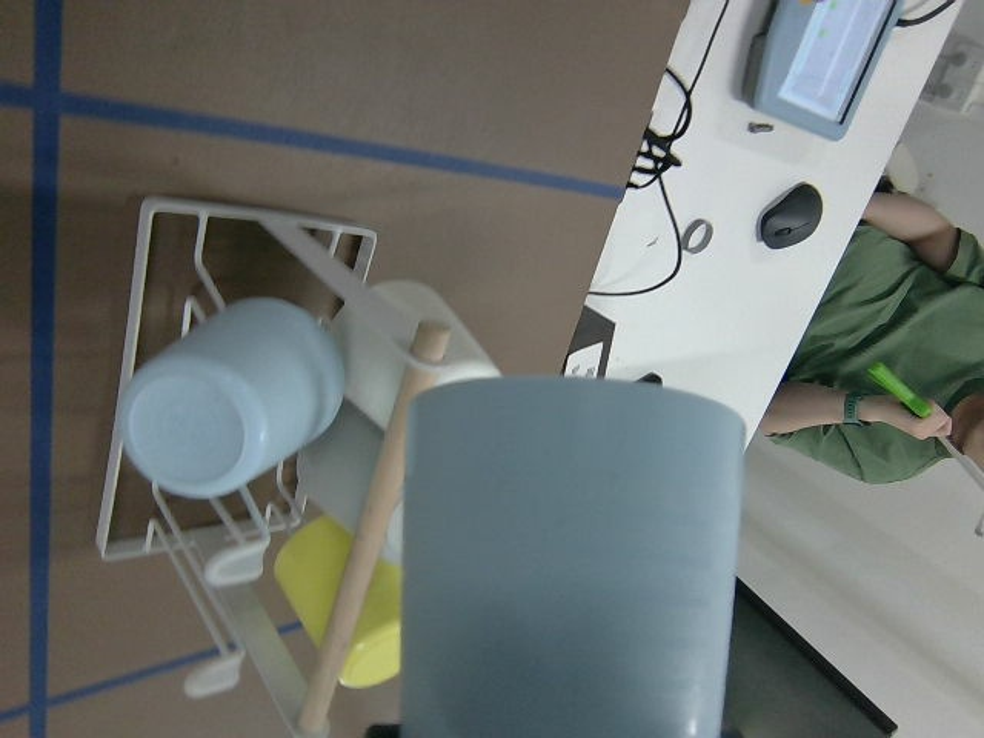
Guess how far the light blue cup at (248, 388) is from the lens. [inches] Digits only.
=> 10.2
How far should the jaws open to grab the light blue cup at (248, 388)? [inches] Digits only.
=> 2.3
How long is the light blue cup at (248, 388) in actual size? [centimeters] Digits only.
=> 9.8
